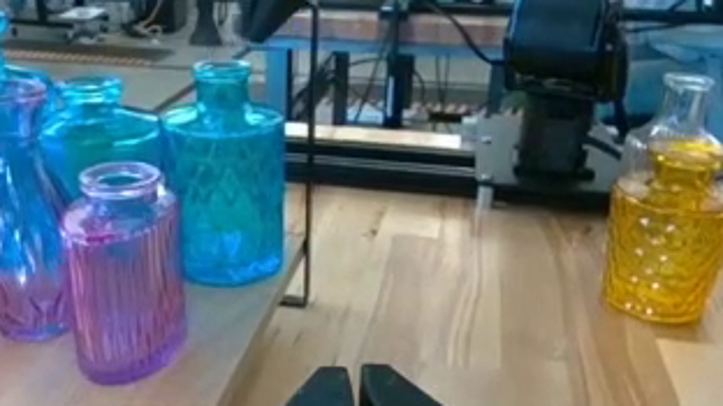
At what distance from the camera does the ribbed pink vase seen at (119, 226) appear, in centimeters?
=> 29 cm.
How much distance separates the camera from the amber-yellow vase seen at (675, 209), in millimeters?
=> 429 mm.
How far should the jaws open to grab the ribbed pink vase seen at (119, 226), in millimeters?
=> 44 mm.
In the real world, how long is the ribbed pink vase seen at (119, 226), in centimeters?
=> 9 cm.
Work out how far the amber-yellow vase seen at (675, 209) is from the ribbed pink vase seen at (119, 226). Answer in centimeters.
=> 32 cm.
